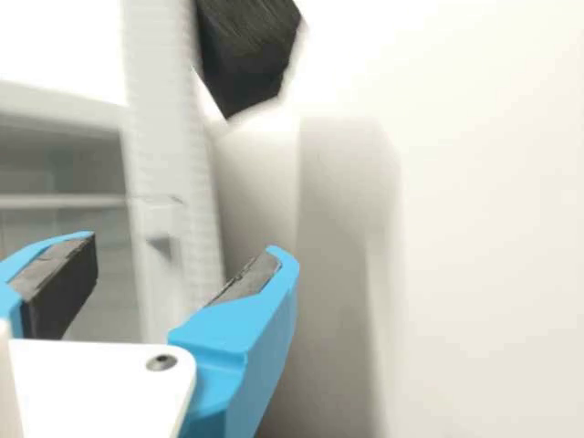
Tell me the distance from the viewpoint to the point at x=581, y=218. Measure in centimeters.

25.5 cm, roughly.

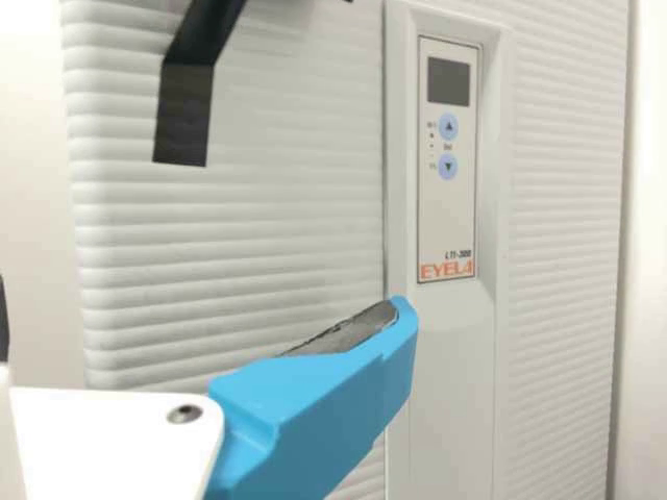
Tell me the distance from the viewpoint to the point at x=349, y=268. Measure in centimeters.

18.8 cm, roughly.

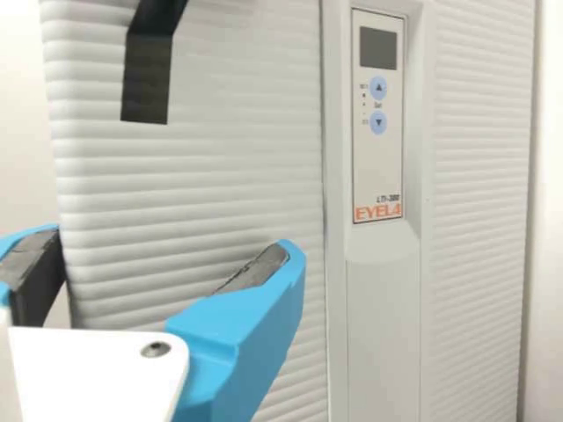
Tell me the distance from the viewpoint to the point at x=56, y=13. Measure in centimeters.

10.0 cm, roughly.

